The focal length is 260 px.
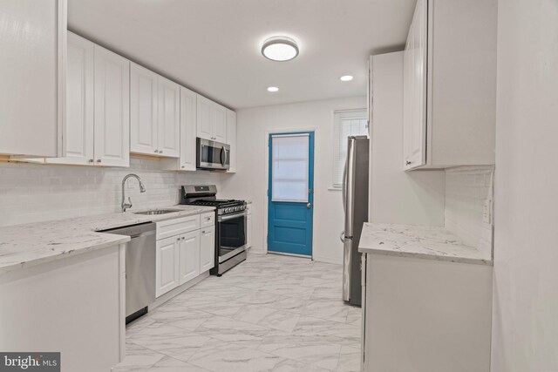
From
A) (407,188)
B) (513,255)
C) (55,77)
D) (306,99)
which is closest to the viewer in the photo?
(513,255)

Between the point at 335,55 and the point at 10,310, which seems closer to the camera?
the point at 10,310

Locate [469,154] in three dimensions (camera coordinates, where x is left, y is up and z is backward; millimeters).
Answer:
(-966, 159, -1337)

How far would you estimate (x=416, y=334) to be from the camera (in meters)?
1.38

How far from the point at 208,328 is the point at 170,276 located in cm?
76

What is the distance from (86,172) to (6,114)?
1.59m

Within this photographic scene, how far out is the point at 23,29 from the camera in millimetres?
1154

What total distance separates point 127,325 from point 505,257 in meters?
2.72

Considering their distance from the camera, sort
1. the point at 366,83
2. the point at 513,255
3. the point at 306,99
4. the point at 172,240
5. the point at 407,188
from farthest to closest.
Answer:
the point at 306,99, the point at 366,83, the point at 172,240, the point at 407,188, the point at 513,255

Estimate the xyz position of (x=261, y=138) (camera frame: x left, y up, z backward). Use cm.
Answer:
(30, 82, -458)

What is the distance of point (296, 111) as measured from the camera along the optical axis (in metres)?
4.36

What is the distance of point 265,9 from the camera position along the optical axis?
1.95 metres

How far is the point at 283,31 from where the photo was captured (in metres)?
2.25

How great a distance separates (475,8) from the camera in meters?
1.31

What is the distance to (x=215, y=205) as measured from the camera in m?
3.68

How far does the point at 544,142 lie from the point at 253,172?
158 inches

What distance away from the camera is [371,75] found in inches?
96.7

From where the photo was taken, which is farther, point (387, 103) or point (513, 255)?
point (387, 103)

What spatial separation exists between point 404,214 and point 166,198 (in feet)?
9.53

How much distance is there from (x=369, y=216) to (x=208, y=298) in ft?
6.24

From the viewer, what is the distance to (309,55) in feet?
8.73

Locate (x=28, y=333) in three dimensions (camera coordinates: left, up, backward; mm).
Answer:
(1173, -690, -1234)

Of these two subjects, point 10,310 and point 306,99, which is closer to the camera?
point 10,310
